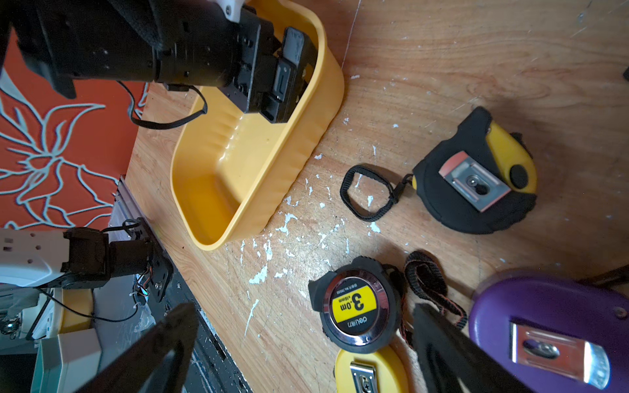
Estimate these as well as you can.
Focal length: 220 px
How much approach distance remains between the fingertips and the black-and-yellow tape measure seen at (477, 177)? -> 61 mm
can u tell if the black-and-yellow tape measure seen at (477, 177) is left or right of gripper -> Right
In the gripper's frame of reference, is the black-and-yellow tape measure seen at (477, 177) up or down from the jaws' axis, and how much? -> Up: 36 mm
